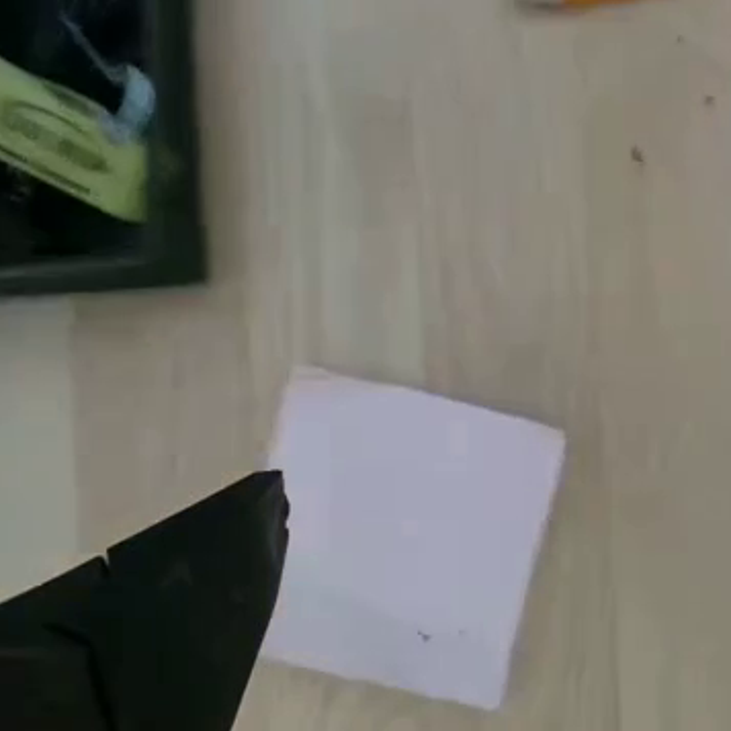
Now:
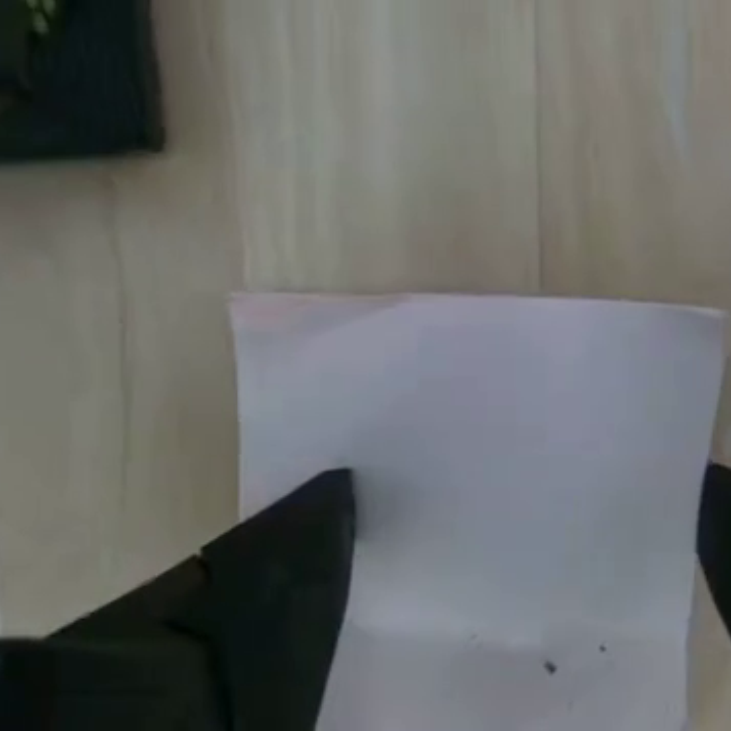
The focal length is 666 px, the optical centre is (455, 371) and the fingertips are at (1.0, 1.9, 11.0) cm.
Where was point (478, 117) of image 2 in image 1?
[387, 271]
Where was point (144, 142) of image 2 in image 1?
[198, 278]
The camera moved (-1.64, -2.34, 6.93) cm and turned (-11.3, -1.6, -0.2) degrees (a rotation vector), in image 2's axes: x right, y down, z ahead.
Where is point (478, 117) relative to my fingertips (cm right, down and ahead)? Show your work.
Same point in image 1: (387, 271)
Lens distortion: small
Corrected for the turn = (387, 271) rotated by (11.3, 1.6, 0.2) degrees = (403, 131)
Shift in x = 403 − 478 = -75 px
Pixels from centre = 403 − 455 = -52 px
Depth = (focal length × move right − pixels from centre × move ahead) ÷ shift = (666 × (-1.64) − (-52) × 6.93) ÷ (-75) = (-1092.24 − (-360.36)) ÷ (-75) = -731.88 ÷ (-75) = 9.8 cm
Right of the camera = (x − centre x) × depth ÷ focal length = (478 − 455) × 9.8 ÷ 666 = 0.3 cm
Down from the camera = (y − centre y) × depth ÷ focal length = (117 − 371) × 9.8 ÷ 666 = -3.7 cm
Offset = (right, down, depth) − fingertips = (0.3, -3.7, 9.8) − (1.0, 1.9, 11.0) = (-0.7, -5.6, -1.2) cm
Between the fingers? no
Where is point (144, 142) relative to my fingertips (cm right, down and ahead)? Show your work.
Same point in image 1: (198, 278)
Lens distortion: small
Corrected for the turn = (198, 278) rotated by (11.3, 1.6, 0.2) degrees = (208, 139)
Shift in x = 208 − 144 = 64 px
Pixels from centre = 208 − 455 = -247 px
Depth = (focal length × move right − pixels from centre × move ahead) ÷ shift = (666 × (-1.64) − (-247) × 6.93) ÷ 64 = (-1092.24 − (-1711.71)) ÷ 64 = 619.47 ÷ 64 = 9.7 cm
Right of the camera = (x − centre x) × depth ÷ focal length = (144 − 455) × 9.7 ÷ 666 = -4.5 cm
Down from the camera = (y − centre y) × depth ÷ focal length = (142 − 371) × 9.7 ÷ 666 = -3.3 cm
Offset = (right, down, depth) − fingertips = (-4.5, -3.3, 9.7) − (1.0, 1.9, 11.0) = (-5.5, -5.2, -1.3) cm
Between the fingers? no
